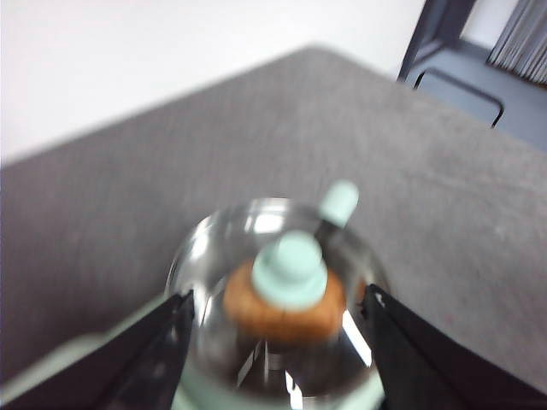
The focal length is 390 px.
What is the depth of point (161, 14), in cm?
54.9
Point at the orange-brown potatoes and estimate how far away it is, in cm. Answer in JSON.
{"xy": [281, 313], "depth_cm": 25.3}
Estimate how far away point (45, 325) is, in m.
0.36
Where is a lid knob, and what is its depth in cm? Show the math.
Location: (290, 269)
Endpoints: (271, 243), (313, 306)
Span in the image = √((313 - 271)² + (306 - 243)²) = 76 px
Physical span ≈ 4.7 cm
Depth = focal length × physical span / span in the image = 390 × 4.7 / 76 = 24.1 cm
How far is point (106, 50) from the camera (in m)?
0.52
